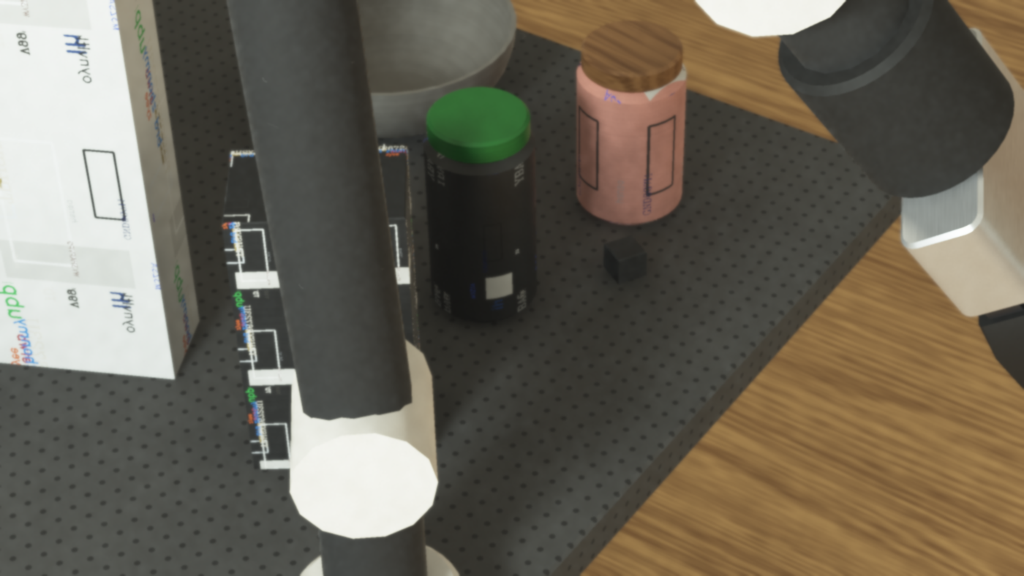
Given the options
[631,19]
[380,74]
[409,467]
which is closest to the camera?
[409,467]

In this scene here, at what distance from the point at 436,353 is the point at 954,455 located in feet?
4.513

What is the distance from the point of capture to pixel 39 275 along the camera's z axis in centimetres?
123.0

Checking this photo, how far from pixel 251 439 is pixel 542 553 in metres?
0.176

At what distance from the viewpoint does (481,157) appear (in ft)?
3.997

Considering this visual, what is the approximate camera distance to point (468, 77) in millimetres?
1390

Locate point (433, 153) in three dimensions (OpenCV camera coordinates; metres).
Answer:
(-0.046, -0.078, 1.236)

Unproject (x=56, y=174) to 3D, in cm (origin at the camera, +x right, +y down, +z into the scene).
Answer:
(-25.2, -6.3, 117.9)

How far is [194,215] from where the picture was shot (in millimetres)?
1390

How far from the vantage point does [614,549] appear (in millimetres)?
2415

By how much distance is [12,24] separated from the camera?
3.671ft

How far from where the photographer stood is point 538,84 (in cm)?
150.0

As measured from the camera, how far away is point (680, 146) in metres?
1.351

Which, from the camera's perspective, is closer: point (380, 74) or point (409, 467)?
point (409, 467)

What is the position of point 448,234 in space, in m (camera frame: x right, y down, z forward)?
(-0.037, -0.032, 1.258)

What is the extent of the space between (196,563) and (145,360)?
0.158 metres

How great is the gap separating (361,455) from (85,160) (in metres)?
0.297

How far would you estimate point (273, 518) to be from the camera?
1.176 metres

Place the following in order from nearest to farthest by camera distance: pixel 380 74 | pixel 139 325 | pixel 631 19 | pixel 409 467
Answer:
pixel 409 467, pixel 139 325, pixel 380 74, pixel 631 19

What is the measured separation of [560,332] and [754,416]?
1321 millimetres

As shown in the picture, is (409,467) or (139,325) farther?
(139,325)

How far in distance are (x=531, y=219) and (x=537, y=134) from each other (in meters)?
0.195

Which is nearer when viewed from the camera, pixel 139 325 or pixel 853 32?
pixel 853 32
